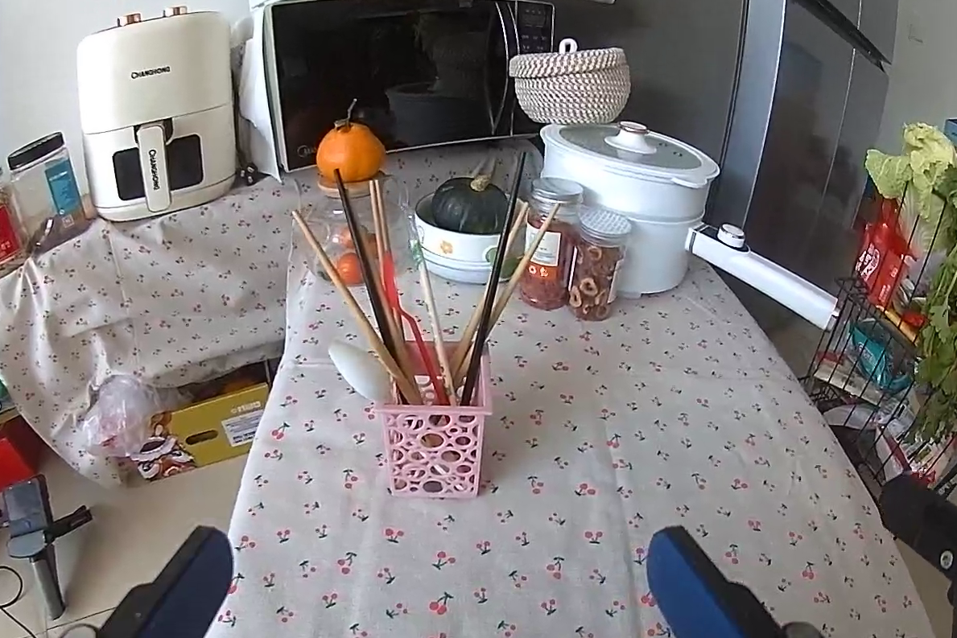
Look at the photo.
Looking at this photo, what's the depth of the white spoon?
Around 0.309 metres.
Looking at the dark pumpkin, how wide is it?
Looks like 0.092 metres.
Estimate the distance from the camera to the dark pumpkin.
The depth is 0.565 metres.
I'm wondering how far the dark pumpkin seen at (466, 203) is from the white spoon seen at (368, 377).
approx 0.345 metres
